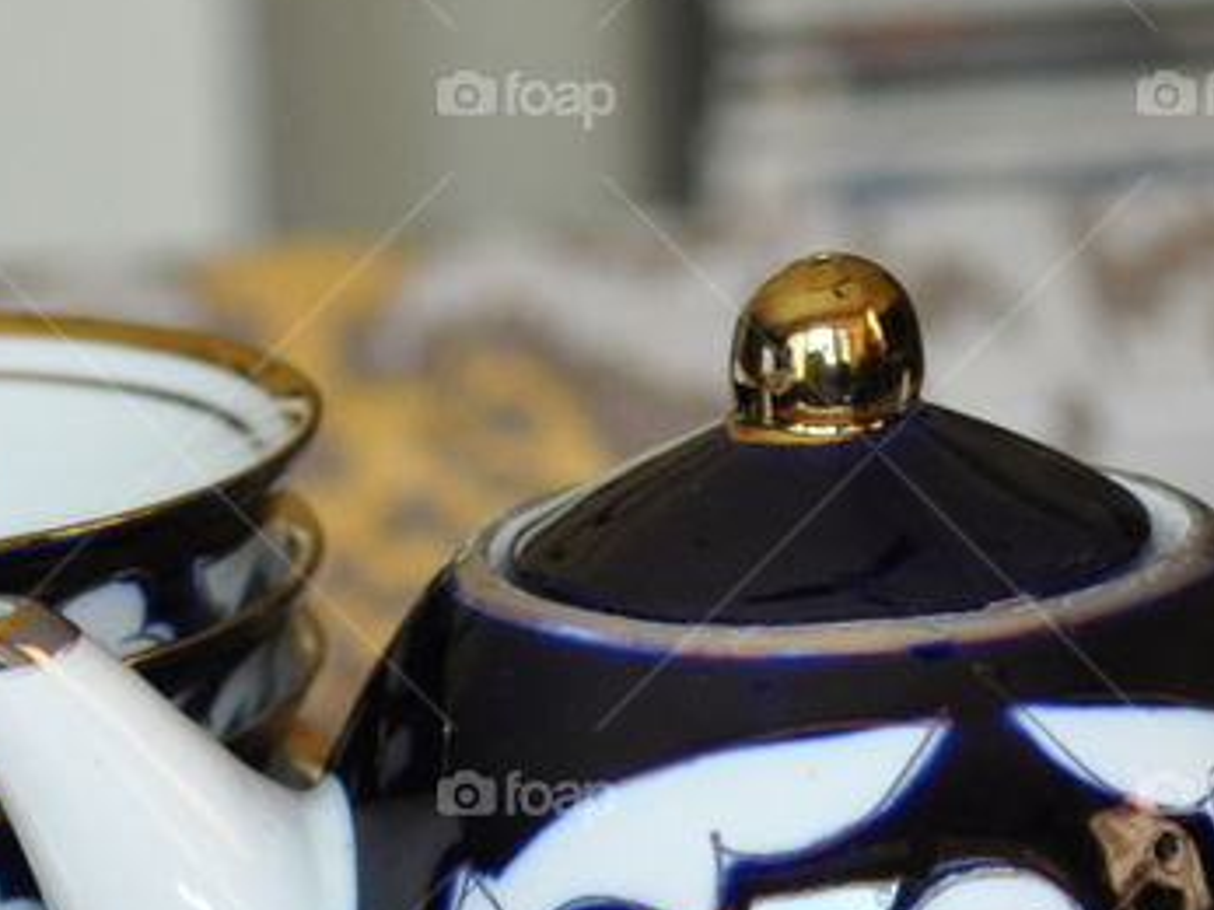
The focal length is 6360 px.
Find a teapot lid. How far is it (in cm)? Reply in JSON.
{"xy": [834, 488], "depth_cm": 68.7}
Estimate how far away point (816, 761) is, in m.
0.672
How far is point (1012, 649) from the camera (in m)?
0.675
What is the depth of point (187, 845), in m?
0.706
